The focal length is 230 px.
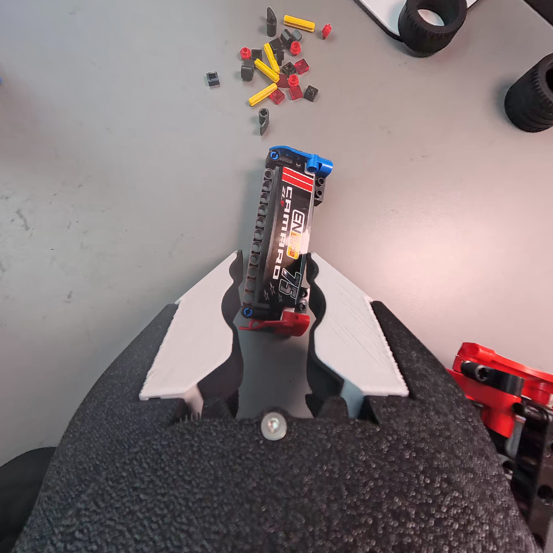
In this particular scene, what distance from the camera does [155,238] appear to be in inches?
6.24

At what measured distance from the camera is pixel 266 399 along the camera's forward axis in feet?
0.497

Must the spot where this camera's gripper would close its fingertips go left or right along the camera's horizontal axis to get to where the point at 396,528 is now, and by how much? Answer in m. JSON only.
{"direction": "right", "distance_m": 0.020}

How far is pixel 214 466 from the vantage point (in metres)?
0.045

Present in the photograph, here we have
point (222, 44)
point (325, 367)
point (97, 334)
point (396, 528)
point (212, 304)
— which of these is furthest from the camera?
point (222, 44)

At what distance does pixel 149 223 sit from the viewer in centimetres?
15.9

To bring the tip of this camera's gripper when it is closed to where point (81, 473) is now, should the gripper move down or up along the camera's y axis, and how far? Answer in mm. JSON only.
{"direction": "down", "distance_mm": 55}

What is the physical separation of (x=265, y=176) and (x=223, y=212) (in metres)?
0.039

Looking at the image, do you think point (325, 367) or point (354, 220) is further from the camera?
point (354, 220)

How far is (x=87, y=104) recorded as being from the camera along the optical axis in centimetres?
16.5

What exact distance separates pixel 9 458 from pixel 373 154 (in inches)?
12.20

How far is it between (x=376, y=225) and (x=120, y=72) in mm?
215

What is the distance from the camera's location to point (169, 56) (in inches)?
6.70

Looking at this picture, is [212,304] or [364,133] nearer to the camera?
[212,304]

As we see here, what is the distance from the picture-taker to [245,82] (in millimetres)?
171

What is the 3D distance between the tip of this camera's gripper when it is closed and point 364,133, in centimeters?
11.3

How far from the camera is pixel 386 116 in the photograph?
0.172 m

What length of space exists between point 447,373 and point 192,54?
0.245m

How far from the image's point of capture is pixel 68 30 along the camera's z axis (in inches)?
6.65

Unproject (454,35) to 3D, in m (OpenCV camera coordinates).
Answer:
(0.125, -0.170, 0.164)

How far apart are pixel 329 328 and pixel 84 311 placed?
16.1 centimetres

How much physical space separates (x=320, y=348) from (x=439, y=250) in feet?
0.463

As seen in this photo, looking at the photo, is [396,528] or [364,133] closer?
[396,528]

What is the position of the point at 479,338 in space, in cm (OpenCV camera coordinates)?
(13.9, 4.3, 15.9)

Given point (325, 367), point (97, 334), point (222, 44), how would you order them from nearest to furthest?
point (325, 367)
point (97, 334)
point (222, 44)

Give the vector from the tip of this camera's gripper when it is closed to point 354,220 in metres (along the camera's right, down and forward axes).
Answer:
(0.055, -0.025, 0.011)

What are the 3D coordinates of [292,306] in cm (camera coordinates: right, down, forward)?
(0.9, 1.7, 13.4)
